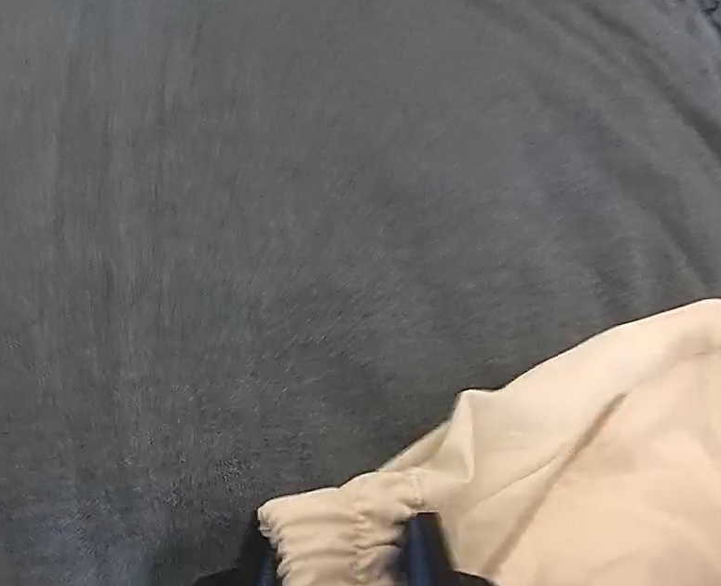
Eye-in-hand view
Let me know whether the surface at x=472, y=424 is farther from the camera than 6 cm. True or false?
True.
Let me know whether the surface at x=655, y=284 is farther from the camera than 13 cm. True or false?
True.
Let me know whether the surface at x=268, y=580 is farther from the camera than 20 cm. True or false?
False.
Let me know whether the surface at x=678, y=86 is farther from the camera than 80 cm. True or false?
False.
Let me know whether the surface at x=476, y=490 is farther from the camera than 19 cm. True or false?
False.
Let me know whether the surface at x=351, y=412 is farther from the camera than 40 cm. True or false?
False.
